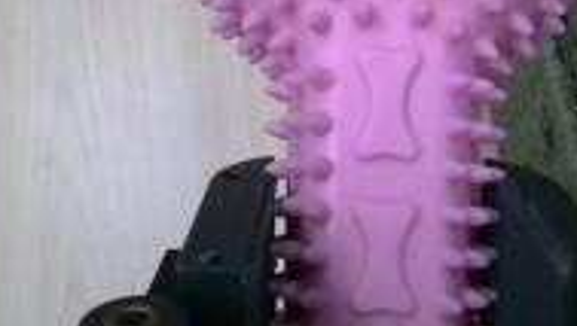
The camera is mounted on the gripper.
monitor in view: No
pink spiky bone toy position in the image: (383, 102)
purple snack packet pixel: No purple snack packet visible
